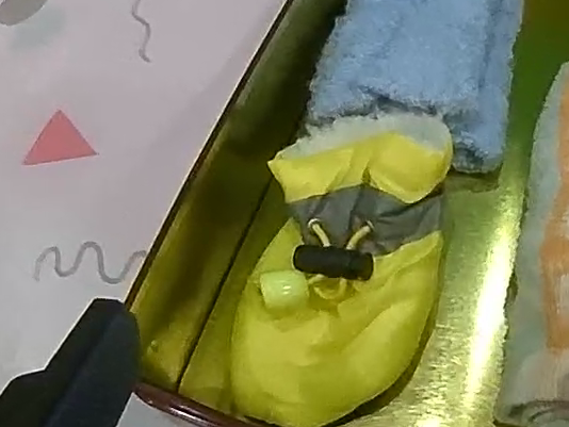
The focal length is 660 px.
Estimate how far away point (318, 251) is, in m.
0.166
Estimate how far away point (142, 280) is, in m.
0.144
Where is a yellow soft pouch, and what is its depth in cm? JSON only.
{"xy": [323, 343], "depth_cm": 16.2}
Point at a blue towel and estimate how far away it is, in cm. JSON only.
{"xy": [424, 36], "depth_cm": 21.0}
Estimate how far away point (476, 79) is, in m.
0.206
